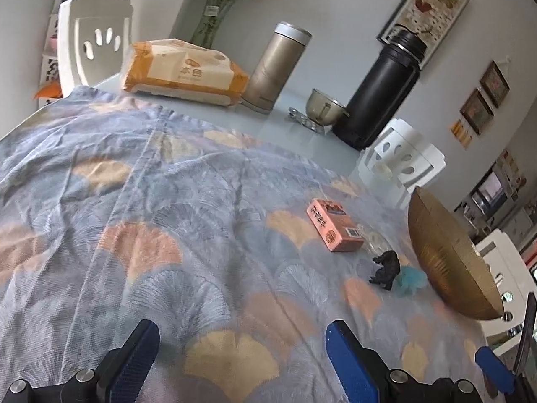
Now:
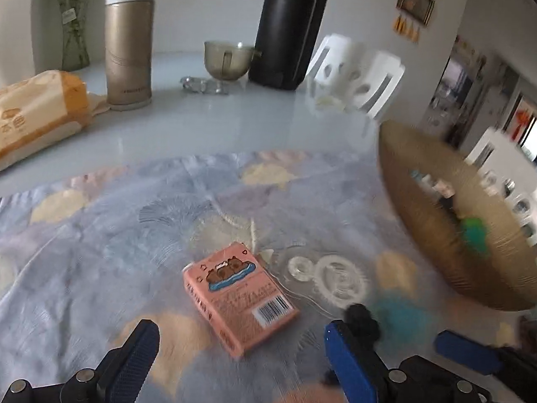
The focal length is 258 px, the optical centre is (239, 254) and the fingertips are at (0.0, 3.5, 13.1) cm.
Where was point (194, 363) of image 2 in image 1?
[310, 241]
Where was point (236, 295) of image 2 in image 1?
[338, 219]
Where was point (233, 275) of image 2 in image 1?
[336, 212]
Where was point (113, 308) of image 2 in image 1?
[268, 201]
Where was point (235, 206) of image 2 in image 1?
[329, 192]
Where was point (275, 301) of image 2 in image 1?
[354, 230]
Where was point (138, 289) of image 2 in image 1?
[282, 200]
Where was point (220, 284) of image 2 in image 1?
[331, 211]
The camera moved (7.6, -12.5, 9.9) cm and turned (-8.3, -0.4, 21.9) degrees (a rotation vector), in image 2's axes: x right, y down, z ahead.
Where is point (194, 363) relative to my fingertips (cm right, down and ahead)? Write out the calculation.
Match in image 1: (310, 241)
Lens distortion: small
Corrected for the turn = (310, 241) rotated by (8.3, 0.4, -21.9) degrees = (296, 177)
Shift in y = 177 - 363 = -186 px
Pixels from centre = 177 - 254 = -77 px
Depth = (focal length × move down - pixels from centre × move ahead) / shift = (258 × (-12.5) - (-77) × 9.9) / (-186) = (-3225 - (-762.3)) / (-186) = -2462.7 / (-186) = 13.2 cm
Right of the camera ≈ -2.5 cm
Down from the camera ≈ 6.0 cm
From the fingertips = (right, down, depth) - fingertips = (-2.5, 6.0, 13.2) - (0.0, 3.5, 13.1) = (-2.5, 2.5, 0.1) cm
Between the fingers? no
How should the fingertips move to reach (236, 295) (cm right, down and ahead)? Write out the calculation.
Match in image 1: (338, 219)
Lens distortion: small
Corrected for the turn = (338, 219) rotated by (8.3, 0.4, -21.9) degrees = (316, 144)
Shift in y = 144 - 295 = -151 px
Pixels from centre = 144 - 254 = -110 px
Depth = (focal length × move down - pixels from centre × move ahead) / shift = (258 × (-12.5) - (-110) × 9.9) / (-151) = (-3225 - (-1089)) / (-151) = -2136 / (-151) = 14.1 cm
Right of the camera = (x - centre x) × depth / focal length = (236 - 239) × 14.1 / 258 = -0.2 cm
Down from the camera = (y - centre y) × depth / focal length = (295 - 254) × 14.1 / 258 = 2.2 cm
From the fingertips = (right, down, depth) - fingertips = (-0.2, 2.2, 14.1) - (0.0, 3.5, 13.1) = (-0.2, -1.3, 1.0) cm
Between the fingers? maybe
